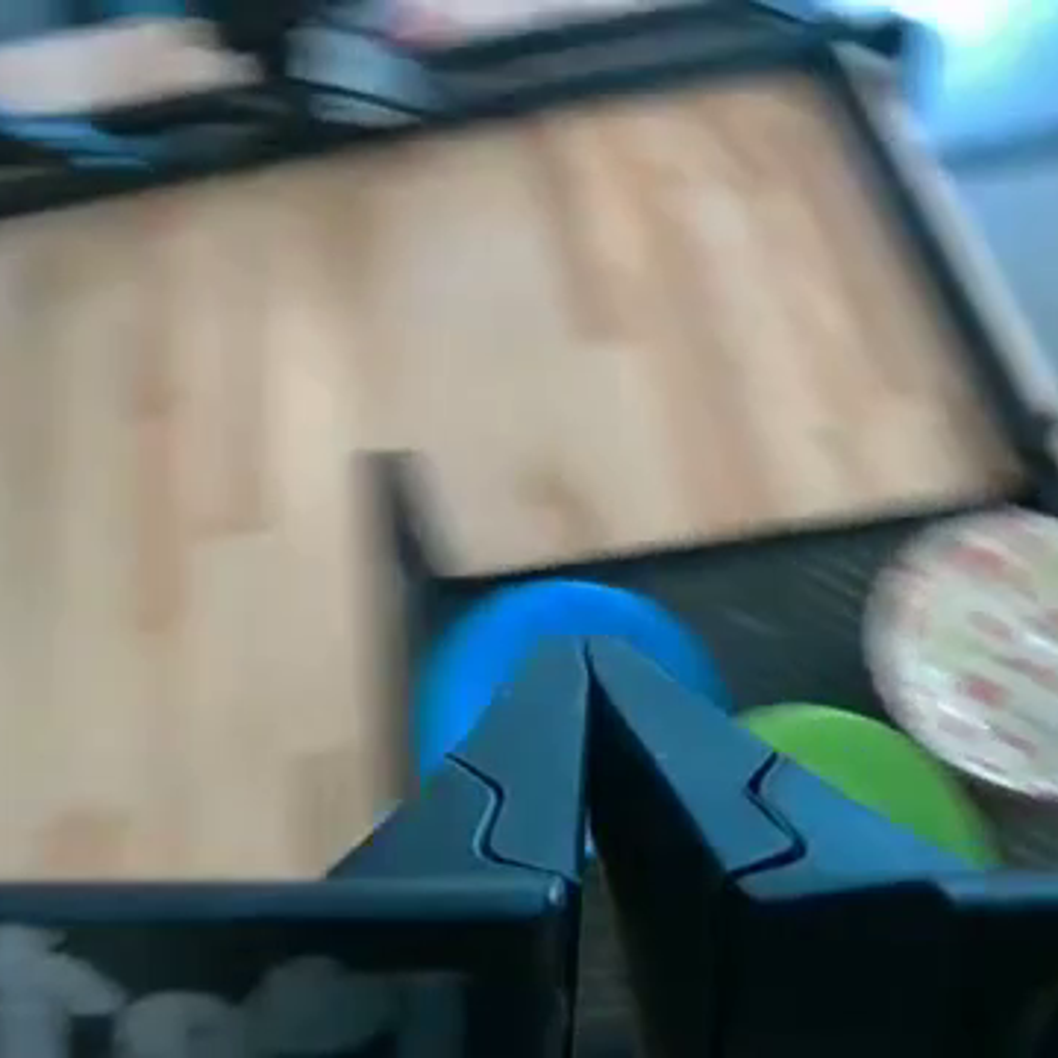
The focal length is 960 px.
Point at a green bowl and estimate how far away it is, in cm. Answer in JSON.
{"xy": [856, 753], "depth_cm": 42.7}
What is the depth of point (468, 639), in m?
0.43
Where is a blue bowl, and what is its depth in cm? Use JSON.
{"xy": [536, 612], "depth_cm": 43.9}
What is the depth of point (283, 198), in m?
0.64
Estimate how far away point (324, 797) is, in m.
0.46
